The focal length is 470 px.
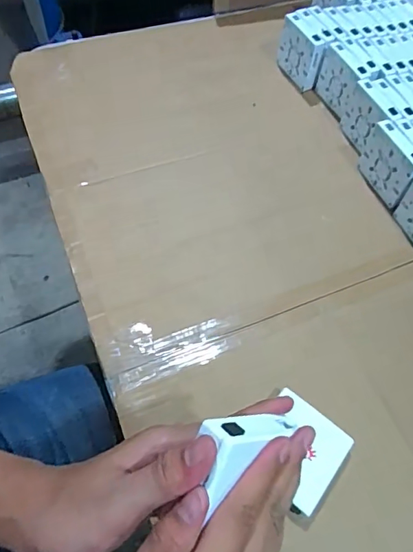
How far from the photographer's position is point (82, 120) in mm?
700

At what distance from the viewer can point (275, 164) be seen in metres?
0.684

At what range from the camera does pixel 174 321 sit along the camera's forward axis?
1.801ft

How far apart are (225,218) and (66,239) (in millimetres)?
208

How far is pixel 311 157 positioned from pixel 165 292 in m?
0.310

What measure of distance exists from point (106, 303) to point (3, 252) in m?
0.992

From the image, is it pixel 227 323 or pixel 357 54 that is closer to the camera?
pixel 227 323

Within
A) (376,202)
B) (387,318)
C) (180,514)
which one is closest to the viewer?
(180,514)

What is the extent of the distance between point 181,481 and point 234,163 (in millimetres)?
511

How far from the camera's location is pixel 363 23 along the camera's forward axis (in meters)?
0.703

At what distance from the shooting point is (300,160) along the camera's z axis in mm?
688

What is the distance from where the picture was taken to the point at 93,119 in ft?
2.315

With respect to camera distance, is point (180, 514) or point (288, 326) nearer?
point (180, 514)

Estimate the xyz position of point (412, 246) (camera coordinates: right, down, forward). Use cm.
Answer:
(27.1, -4.0, 61.1)

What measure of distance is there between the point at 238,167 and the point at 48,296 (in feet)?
2.806

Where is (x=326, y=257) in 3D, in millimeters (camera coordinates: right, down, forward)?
(155, -24, 605)

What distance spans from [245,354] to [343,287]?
154mm

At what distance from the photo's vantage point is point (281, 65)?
29.72 inches

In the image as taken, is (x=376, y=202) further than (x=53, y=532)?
Yes

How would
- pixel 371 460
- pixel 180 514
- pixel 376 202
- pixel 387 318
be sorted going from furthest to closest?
pixel 376 202 → pixel 387 318 → pixel 371 460 → pixel 180 514

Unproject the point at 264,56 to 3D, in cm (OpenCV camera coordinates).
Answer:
(9.8, -36.8, 76.9)

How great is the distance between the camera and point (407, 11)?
0.723 metres

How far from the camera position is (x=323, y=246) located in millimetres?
614
